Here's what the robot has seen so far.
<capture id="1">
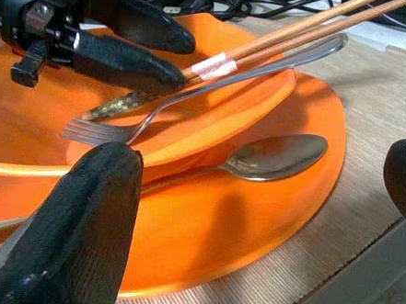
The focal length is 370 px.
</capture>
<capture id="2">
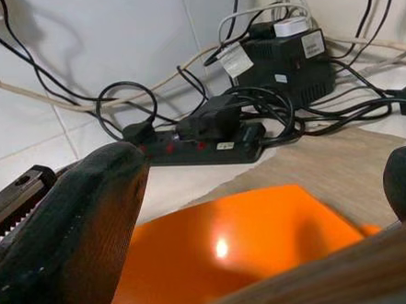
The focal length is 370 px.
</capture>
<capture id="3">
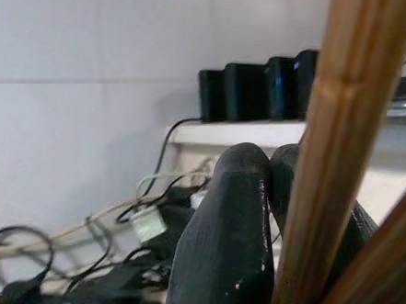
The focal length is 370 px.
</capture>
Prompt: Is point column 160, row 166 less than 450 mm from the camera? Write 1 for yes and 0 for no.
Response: 0

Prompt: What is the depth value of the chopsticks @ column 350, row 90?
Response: 50 mm

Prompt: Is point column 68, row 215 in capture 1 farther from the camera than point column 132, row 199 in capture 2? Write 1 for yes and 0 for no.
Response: 0

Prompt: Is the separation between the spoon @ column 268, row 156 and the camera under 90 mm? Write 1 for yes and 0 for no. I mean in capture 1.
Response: 0

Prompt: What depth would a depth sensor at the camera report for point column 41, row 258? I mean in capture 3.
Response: 659 mm

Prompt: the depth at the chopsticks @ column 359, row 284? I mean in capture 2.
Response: 56 mm

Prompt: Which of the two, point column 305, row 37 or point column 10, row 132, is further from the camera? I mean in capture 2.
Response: Point column 10, row 132

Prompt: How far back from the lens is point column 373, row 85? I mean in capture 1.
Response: 297 mm

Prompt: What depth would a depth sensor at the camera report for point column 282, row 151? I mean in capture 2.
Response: 458 mm

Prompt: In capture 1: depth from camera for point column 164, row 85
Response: 210 mm

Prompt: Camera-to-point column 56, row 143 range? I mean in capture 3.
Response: 676 mm

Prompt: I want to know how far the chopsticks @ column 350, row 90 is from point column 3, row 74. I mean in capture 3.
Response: 685 mm

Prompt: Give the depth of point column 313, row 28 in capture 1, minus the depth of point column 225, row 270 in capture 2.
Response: -60 mm

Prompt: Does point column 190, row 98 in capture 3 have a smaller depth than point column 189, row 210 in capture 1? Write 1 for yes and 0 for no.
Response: 0

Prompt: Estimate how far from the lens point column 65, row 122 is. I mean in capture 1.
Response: 258 mm

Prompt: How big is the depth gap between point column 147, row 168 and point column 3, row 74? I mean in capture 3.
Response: 143 mm

